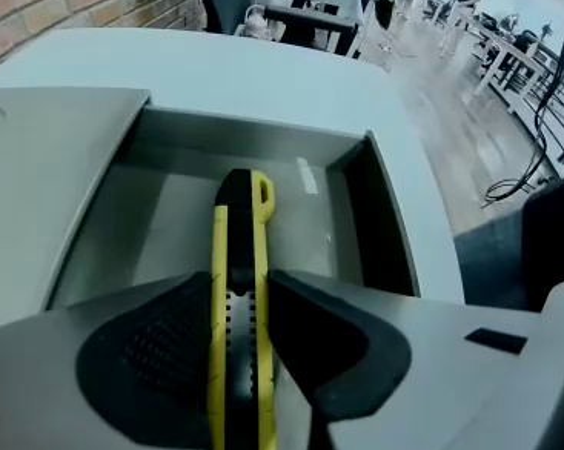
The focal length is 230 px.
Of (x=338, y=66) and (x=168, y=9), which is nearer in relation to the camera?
(x=338, y=66)

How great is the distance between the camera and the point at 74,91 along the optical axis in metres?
0.090

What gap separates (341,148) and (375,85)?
0.539 feet

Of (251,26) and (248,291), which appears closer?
(248,291)

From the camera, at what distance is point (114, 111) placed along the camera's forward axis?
92 millimetres

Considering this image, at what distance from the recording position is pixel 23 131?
72mm

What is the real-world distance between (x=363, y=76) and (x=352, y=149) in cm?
17.3

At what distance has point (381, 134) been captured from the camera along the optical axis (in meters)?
0.202

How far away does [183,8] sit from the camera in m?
0.591

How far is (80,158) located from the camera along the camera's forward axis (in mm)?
78

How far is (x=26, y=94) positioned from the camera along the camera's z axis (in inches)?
3.10

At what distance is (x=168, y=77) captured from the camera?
17.8 centimetres

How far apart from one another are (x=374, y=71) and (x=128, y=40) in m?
0.348

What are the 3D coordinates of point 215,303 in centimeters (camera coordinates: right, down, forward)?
(-2.9, 3.7, 10.6)

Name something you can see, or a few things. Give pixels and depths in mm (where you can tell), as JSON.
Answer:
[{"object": "box", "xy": [257, 135]}, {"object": "utility knife", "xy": [242, 292], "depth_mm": 111}]

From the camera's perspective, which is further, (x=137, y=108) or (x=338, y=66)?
(x=338, y=66)

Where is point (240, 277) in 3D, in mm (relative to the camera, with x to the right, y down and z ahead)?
(-18, 24, 108)

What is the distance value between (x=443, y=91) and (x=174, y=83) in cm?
282.2
